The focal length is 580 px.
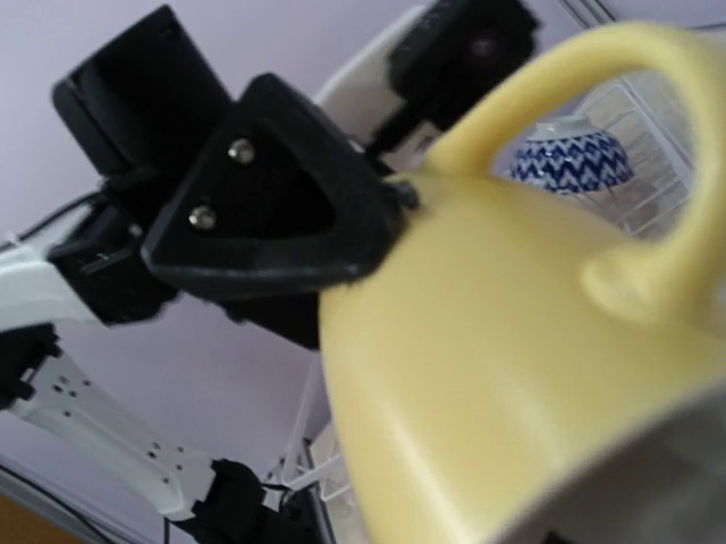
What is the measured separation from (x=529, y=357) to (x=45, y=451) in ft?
2.692

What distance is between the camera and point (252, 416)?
793 mm

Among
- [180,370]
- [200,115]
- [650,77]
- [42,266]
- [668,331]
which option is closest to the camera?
[668,331]

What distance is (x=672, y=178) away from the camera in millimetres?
492

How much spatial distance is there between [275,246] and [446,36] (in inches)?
3.97

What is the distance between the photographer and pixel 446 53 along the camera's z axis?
0.605 feet

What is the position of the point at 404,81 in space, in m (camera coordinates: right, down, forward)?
(0.016, -0.064, 0.187)

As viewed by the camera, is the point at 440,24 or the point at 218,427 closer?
the point at 440,24

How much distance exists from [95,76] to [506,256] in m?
0.186

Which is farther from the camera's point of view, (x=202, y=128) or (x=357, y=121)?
(x=202, y=128)

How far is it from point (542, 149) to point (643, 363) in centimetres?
44.4

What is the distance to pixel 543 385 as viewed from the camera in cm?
7.0

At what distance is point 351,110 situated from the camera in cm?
19.9

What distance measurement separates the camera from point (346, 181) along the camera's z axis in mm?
123

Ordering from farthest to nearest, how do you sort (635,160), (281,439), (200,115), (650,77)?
1. (281,439)
2. (650,77)
3. (635,160)
4. (200,115)

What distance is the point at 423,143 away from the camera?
0.670ft

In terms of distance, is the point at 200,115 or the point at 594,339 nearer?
the point at 594,339

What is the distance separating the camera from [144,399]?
0.750 meters

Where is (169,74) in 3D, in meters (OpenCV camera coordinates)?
(-0.075, -0.079, 0.219)

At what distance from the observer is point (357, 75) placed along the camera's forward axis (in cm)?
19.4

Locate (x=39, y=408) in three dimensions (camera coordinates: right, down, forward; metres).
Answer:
(-0.270, 0.115, 0.446)

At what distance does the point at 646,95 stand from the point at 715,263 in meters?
0.648

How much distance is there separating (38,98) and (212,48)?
22.5 cm
